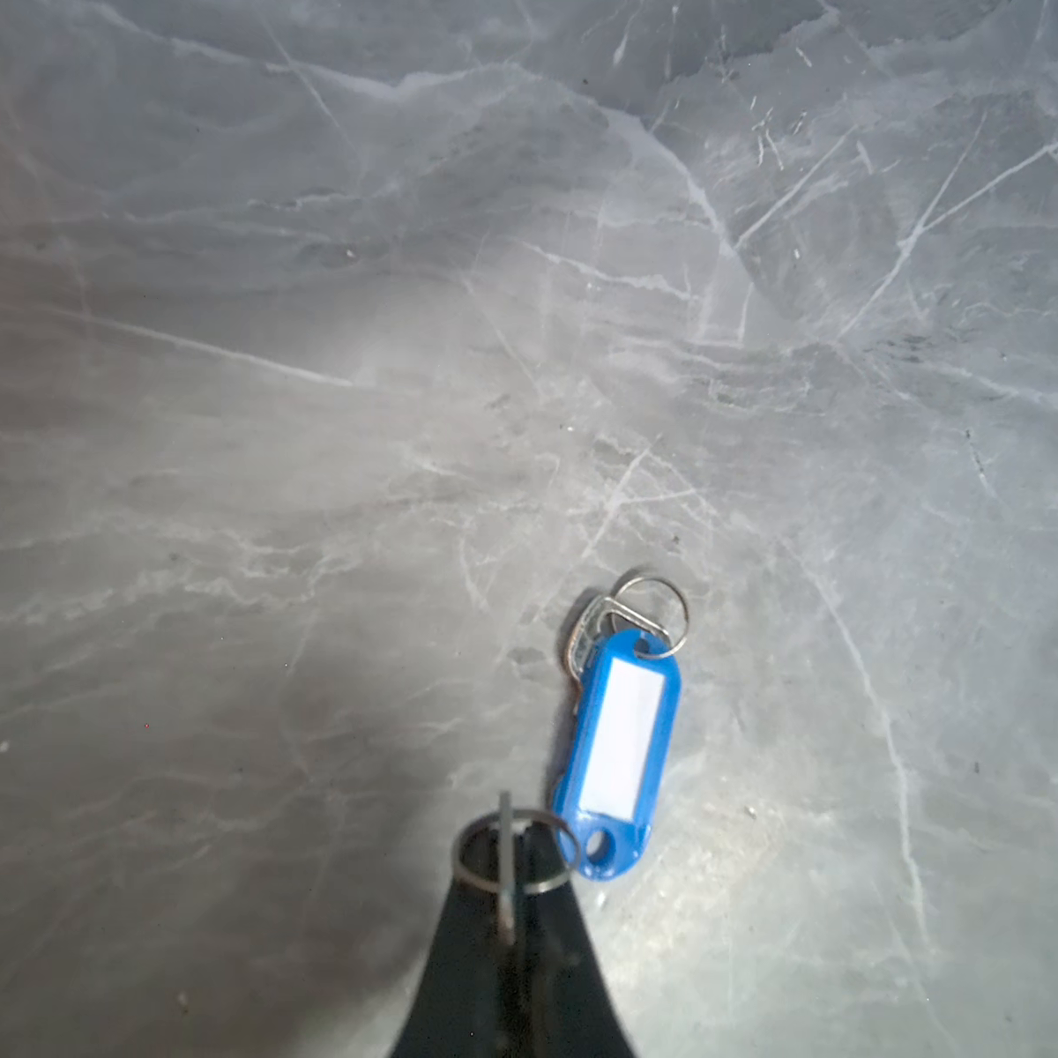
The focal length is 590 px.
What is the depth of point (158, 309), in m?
0.128
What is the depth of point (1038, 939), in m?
0.148
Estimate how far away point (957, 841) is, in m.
0.148
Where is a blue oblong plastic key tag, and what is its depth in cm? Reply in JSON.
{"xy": [629, 689], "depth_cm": 12.9}
